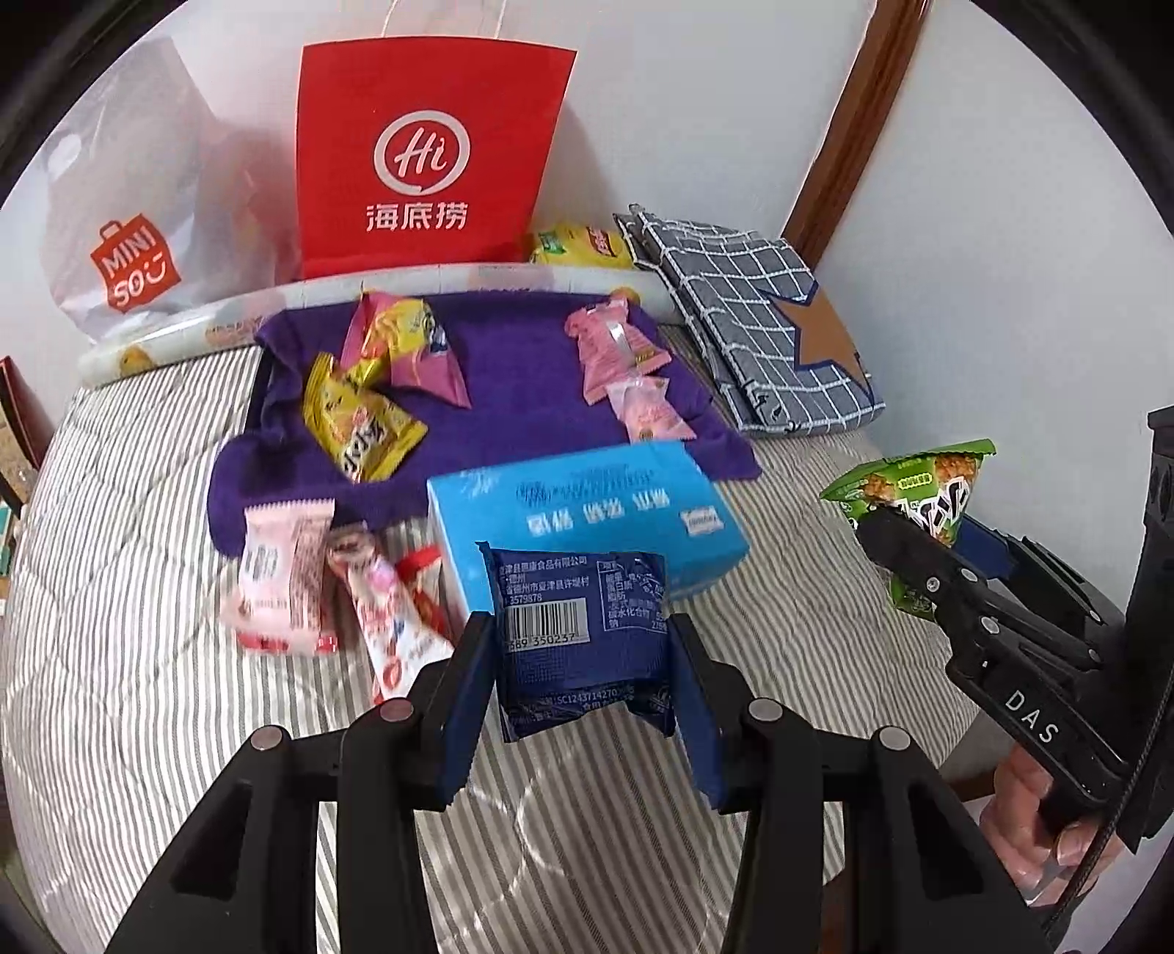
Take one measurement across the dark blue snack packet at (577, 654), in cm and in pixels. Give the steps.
Real size ≈ 4.2 cm
Opposite edges: (571, 553), (581, 715)
Size in the image = √((581 − 571)² + (715 − 553)²) = 162 px
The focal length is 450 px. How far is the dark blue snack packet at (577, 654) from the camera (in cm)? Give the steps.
Depth = focal length × real size ÷ size in the image = 450 × 4.2 ÷ 162 = 11.7 cm
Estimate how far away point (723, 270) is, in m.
0.474
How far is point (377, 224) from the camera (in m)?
0.324
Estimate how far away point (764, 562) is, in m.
0.310
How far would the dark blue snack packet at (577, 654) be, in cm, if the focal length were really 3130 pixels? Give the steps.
Depth = focal length × real size ÷ size in the image = 3130 × 4.2 ÷ 162 = 81.1 cm
